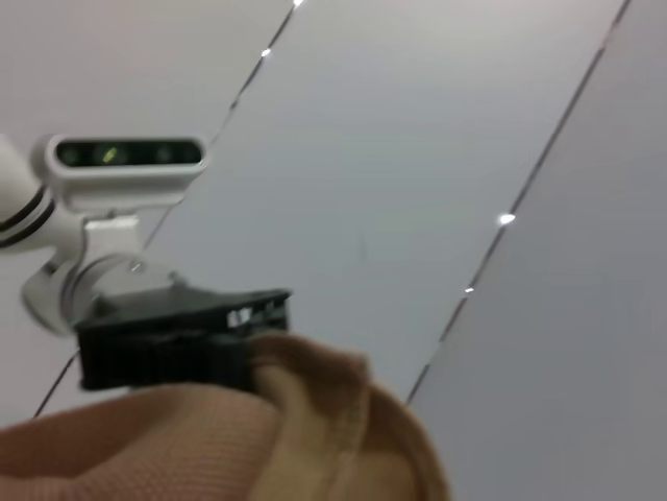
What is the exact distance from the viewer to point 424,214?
83.0 centimetres

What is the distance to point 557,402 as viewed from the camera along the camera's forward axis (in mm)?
672

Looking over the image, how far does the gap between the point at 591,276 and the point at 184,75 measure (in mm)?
513

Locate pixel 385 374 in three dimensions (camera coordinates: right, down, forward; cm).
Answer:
(5.9, 16.0, 82.9)

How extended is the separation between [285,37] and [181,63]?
0.13m

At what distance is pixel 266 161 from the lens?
75.5 cm

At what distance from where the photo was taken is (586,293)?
0.72m

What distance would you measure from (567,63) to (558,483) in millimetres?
565

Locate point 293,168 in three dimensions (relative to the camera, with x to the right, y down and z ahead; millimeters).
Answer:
(-57, -101, 766)

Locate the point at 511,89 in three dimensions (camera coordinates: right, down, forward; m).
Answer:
(0.231, -0.220, 0.860)

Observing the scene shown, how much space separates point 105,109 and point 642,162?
0.62 meters

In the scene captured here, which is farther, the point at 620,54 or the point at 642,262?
the point at 620,54

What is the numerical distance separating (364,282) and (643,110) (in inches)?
16.15

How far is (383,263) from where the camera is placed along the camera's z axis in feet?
2.67

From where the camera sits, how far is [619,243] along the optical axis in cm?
71.7

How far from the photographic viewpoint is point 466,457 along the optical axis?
2.380ft

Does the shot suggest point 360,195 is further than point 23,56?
Yes

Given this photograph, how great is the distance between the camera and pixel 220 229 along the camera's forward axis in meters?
0.74

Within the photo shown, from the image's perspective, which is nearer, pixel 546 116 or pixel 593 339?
pixel 593 339

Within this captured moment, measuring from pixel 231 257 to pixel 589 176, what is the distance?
0.46 meters

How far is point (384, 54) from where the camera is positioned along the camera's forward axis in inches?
31.34
